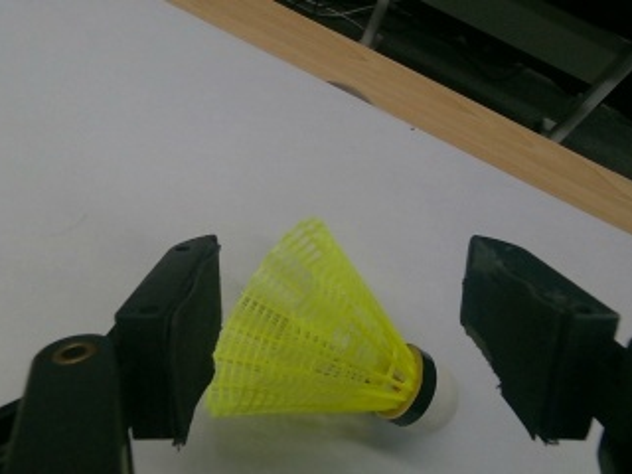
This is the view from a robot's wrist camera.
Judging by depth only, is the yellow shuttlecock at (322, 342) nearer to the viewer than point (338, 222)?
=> yes
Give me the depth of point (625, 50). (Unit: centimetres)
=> Close to 132.0 centimetres.
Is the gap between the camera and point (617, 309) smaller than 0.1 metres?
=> no
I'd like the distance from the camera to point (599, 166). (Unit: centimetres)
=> Depth: 34.0 centimetres.
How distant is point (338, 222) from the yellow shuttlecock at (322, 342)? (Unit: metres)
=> Approximately 0.086 metres.
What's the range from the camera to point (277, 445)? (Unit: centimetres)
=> It's 14.0 centimetres away.
